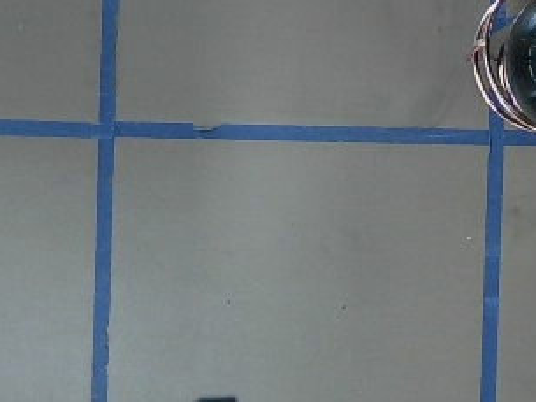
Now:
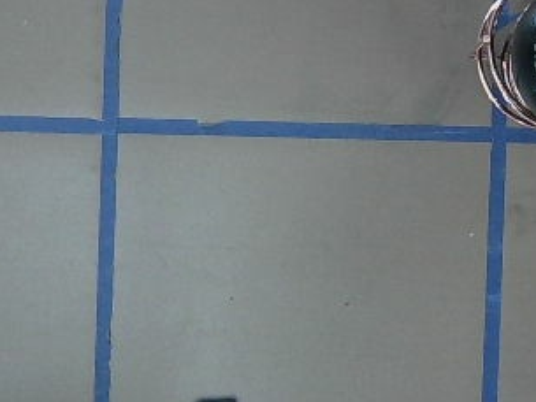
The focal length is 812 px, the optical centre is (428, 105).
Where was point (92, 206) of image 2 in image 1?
[89, 210]
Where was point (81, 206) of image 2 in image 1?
[78, 210]
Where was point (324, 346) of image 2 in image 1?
[321, 350]
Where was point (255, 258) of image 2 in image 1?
[252, 262]
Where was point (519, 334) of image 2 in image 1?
[516, 337]
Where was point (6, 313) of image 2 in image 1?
[3, 317]
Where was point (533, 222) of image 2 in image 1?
[530, 224]
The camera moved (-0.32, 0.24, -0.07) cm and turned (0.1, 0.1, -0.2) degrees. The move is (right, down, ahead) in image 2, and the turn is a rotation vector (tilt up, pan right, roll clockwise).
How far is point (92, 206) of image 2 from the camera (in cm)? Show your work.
Same point in image 1: (89, 210)
Lens distortion: small
Without the rotation = (89, 210) rotated by (-0.1, -0.1, 0.2) degrees = (87, 210)
Parallax in x = 87 - 92 = -5 px, too small to triangulate
Depth by eye: about 50.8 cm
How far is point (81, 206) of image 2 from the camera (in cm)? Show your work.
Same point in image 1: (78, 210)
Lens distortion: small
Without the rotation = (78, 210) rotated by (-0.1, -0.1, 0.2) degrees = (76, 210)
Parallax in x = 76 - 81 = -5 px, too small to triangulate
Depth by eye: about 50.8 cm
